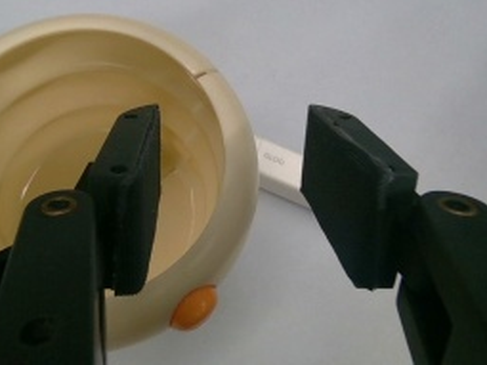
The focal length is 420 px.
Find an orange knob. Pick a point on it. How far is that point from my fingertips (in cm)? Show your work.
Where the fingertips would meet: at (242, 159), depth ≈ 11.2 cm
Orange knob: at (195, 306), depth ≈ 10.8 cm
Ahead = object depth - fingertip depth = 10.8 - 11.2 = -0.4 cm
Right of the fingertips ≈ -1.2 cm
Down from the fingertips ≈ 3.8 cm
Total distance = √(ahead² + right² + down²) = √((-0.4)² + (-1.2)² + 3.8²) = 4.0 cm
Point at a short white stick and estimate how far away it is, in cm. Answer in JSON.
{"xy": [277, 174], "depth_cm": 20.1}
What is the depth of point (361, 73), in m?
0.254
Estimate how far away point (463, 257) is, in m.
0.061
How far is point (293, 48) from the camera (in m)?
0.253
